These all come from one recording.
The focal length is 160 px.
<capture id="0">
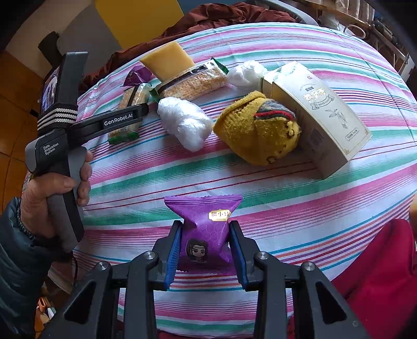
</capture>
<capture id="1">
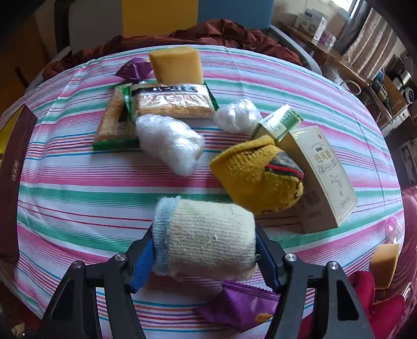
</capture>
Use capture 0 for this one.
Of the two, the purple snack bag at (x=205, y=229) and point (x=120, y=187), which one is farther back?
Point (x=120, y=187).
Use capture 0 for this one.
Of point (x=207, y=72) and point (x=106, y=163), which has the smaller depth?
Point (x=207, y=72).
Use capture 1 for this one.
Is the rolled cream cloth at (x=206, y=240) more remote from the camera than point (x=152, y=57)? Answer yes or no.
No.
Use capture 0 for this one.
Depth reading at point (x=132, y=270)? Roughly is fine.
6 centimeters.
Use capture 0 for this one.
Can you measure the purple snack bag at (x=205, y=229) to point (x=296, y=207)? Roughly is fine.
9 centimeters.
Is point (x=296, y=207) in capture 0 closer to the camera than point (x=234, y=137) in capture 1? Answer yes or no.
Yes.
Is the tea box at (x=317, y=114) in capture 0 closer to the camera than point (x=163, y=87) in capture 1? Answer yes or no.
Yes.
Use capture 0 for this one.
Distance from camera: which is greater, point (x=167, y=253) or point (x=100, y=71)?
Point (x=100, y=71).
